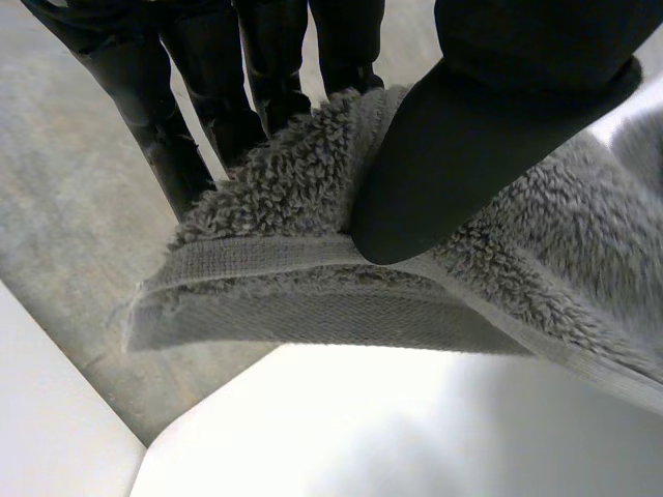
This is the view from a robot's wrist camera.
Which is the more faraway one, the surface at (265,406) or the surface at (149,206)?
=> surface at (149,206)
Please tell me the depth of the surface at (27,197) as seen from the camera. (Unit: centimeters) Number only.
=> 51.9
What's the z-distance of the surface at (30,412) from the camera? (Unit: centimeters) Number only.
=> 42.2
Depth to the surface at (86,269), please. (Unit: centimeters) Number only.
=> 54.4
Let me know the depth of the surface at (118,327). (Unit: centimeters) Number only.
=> 56.1
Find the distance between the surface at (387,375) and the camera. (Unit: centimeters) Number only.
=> 39.2
